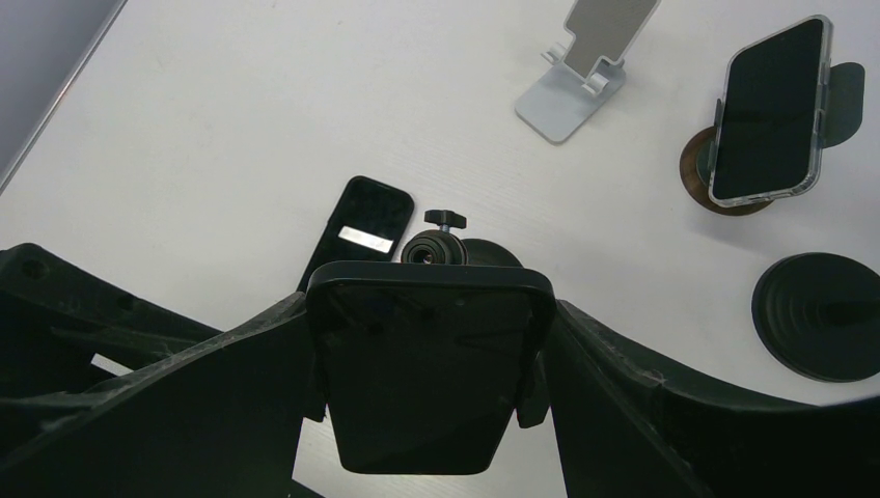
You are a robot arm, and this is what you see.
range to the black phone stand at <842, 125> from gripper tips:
0.345 m
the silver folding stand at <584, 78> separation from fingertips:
0.357 m
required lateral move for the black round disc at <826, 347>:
Right
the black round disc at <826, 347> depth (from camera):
0.379 m
